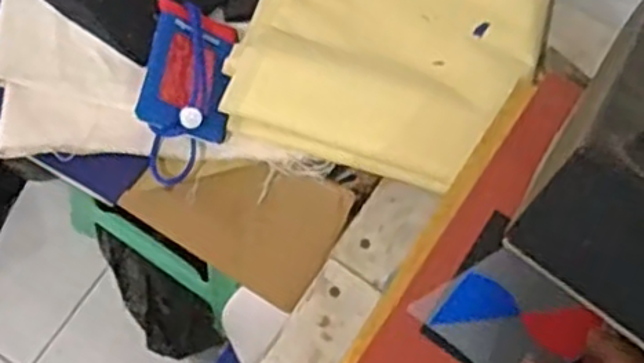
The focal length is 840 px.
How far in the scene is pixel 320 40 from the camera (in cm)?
69.5

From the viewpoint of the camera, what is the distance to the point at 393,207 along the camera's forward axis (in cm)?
70.7

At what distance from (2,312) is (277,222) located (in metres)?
0.683

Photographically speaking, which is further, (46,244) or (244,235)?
(46,244)

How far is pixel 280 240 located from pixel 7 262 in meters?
0.678

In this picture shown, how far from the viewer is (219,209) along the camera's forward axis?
0.717m

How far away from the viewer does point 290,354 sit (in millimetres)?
657

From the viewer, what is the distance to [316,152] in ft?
2.264

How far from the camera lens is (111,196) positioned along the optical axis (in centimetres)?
67.4

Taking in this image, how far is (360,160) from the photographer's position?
0.691m

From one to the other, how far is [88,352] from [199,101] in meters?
0.672

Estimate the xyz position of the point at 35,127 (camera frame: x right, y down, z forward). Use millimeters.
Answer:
(-235, -44, 671)

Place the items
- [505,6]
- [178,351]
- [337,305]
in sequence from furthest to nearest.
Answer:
[178,351] > [505,6] > [337,305]

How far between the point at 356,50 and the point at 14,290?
775 millimetres

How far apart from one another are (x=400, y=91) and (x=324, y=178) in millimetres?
95

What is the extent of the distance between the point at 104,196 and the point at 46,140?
6.6 cm

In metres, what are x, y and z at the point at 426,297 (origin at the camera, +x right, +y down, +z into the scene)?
(0.064, 0.071, 0.538)

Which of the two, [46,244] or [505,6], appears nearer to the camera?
[505,6]

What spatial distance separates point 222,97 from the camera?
679mm

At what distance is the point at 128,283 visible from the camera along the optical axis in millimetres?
1233

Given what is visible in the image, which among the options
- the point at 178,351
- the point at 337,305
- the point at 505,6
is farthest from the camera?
the point at 178,351

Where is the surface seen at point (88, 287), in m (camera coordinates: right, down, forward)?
(-0.349, 0.159, 1.248)
